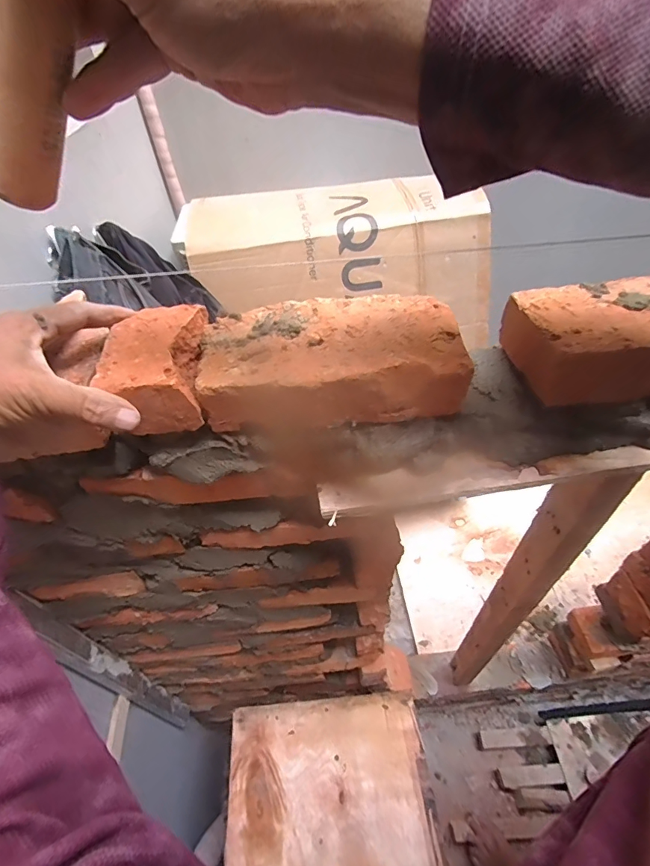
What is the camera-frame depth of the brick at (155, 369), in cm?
32.0
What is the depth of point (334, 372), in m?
0.301
